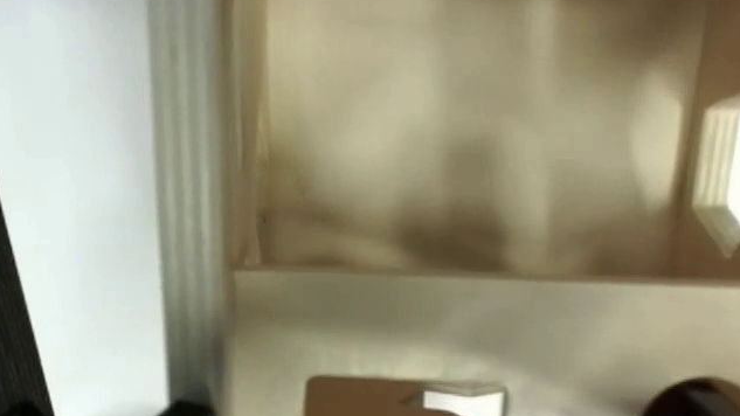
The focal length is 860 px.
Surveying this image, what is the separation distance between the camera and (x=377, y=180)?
0.263 meters

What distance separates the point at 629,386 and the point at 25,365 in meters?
1.125

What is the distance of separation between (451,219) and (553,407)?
0.364 ft

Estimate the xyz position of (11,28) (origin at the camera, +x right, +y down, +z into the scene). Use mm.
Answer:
(-113, -57, 265)

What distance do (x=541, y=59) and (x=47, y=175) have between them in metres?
0.158

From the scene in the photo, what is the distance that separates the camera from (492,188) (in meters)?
0.263

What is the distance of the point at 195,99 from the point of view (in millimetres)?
145

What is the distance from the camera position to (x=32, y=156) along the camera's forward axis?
10.76 inches

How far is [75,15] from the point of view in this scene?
0.870 feet

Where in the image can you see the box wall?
[189,164]

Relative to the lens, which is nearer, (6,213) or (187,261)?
(187,261)

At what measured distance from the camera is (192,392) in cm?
14.8

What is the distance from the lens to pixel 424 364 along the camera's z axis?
158 millimetres

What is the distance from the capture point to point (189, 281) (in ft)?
0.482

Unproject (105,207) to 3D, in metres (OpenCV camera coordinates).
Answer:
(-0.088, -0.001, 0.279)

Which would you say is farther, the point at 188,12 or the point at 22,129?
the point at 22,129

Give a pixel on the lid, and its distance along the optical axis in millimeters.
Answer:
[564, 361], 158 millimeters

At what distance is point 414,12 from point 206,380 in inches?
5.64
